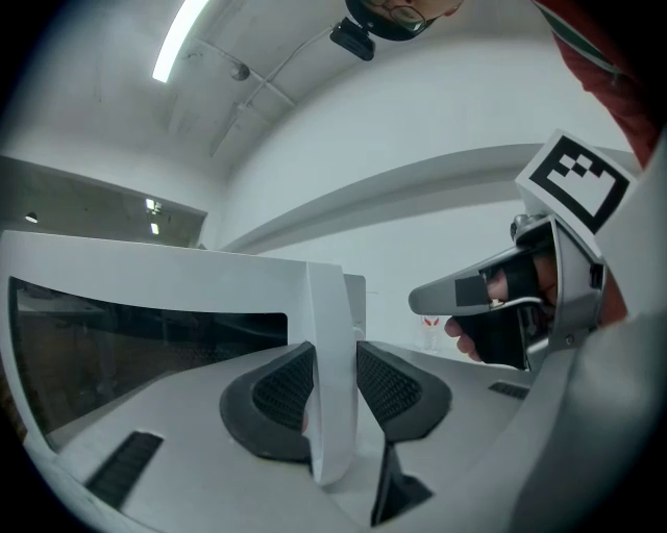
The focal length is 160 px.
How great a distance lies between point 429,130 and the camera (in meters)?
0.503

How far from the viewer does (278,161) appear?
119.8 cm

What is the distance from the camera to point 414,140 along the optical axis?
1.779ft

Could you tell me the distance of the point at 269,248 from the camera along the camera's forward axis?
1.304 m

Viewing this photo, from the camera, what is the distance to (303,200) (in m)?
0.880

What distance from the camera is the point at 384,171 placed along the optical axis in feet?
1.991

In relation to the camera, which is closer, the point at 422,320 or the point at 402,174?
the point at 422,320

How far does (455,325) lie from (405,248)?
0.601 meters

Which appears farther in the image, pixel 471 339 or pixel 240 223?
pixel 240 223

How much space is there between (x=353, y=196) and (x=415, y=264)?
0.467 m

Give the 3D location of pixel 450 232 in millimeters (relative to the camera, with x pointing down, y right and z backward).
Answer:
(-137, 481, -565)

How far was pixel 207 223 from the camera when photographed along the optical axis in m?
1.936

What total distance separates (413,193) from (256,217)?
1.171 m

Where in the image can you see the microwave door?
[323,354]

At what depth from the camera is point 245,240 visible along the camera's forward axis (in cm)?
147.3

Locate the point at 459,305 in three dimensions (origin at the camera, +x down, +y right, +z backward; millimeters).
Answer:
(30, 91, -97)

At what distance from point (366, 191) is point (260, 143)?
191.1 cm
